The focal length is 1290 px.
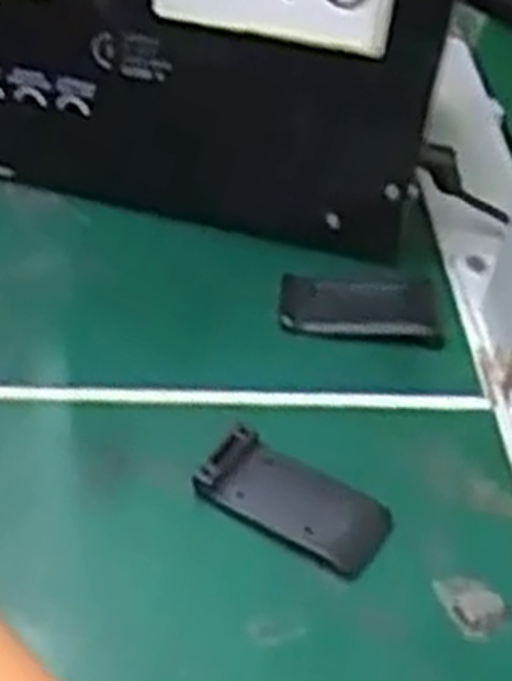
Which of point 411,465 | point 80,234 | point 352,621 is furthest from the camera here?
point 80,234

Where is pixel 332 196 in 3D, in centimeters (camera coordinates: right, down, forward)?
(2.6, -5.0, 45.4)

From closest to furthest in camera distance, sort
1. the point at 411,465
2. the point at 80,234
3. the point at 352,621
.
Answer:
the point at 352,621 → the point at 411,465 → the point at 80,234

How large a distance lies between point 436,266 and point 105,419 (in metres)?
0.138

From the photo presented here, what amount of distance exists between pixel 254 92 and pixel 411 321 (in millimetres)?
93

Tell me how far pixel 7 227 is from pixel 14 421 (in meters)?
0.093

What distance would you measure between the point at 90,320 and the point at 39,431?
0.164ft

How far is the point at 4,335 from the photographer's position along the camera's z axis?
1.359ft

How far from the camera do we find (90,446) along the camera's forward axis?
1.284 ft

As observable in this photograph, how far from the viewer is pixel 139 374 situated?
41.4 centimetres

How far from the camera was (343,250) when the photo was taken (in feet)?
1.532

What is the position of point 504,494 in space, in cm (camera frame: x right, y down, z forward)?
(7.5, 4.7, 39.7)

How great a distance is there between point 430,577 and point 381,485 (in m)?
0.034

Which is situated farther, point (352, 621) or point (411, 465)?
point (411, 465)

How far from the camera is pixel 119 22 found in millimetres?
429

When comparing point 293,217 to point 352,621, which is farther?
point 293,217

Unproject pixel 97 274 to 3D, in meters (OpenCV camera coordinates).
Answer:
(-0.055, -0.023, 0.446)

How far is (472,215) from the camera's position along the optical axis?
1.580 feet

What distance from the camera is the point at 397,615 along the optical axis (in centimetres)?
35.7

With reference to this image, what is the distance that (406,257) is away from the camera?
1.522 feet

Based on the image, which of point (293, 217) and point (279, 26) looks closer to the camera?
point (279, 26)

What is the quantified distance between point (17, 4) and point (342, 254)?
0.142 metres

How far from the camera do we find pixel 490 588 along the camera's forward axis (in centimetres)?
37.2
